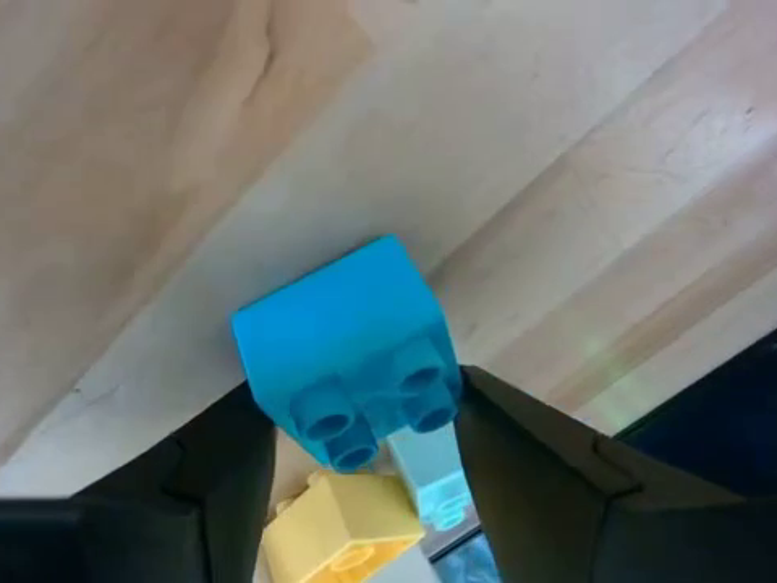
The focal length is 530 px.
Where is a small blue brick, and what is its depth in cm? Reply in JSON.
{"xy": [342, 337], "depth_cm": 8.5}
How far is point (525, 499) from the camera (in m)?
0.076
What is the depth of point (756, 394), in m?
0.232
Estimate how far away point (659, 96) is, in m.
0.090
